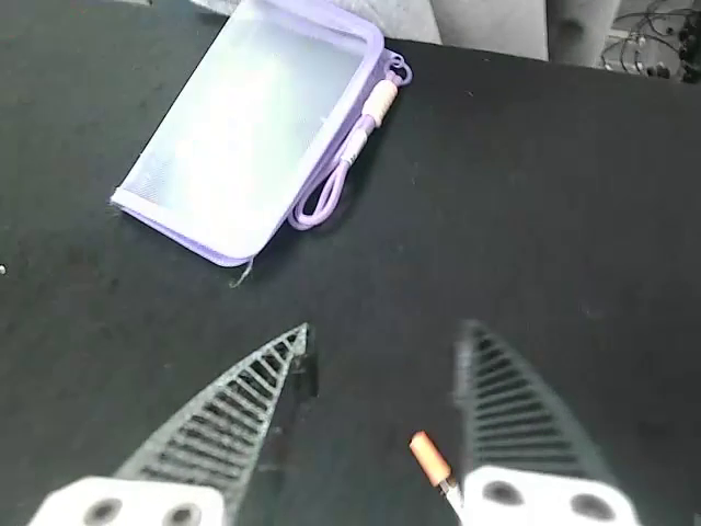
Query: what is distance between point (122,434) and point (619,287)
Answer in cm.
Result: It's about 32.0cm.
Query: For this image, is point (399,29) less than 70cm away from the camera? (yes/no)
Result: Yes.
Query: is the camera less than 45cm away from point (467,264)
(yes/no)
Result: Yes.
Query: From this vantage point, how far off is point (374,368) (cm)?
Result: Approximately 30.5cm.
Query: distance point (513,255) and point (371,439)
Answer in cm.
Result: Close to 14.4cm.
Query: How far away does point (619,287) sit from the point where this was shot (cm)?
Result: Estimated at 30.2cm.
